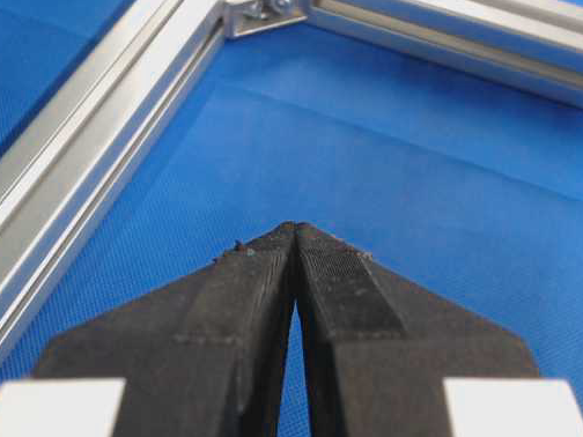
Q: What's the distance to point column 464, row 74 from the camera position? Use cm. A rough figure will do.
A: 31 cm.
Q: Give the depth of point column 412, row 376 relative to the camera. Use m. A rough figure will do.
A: 0.07 m.
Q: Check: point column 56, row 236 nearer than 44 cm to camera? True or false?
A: True.
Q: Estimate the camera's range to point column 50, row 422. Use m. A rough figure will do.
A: 0.06 m.
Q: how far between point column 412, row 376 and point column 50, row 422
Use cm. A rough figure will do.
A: 3 cm.
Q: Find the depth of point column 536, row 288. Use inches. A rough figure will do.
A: 10 in.
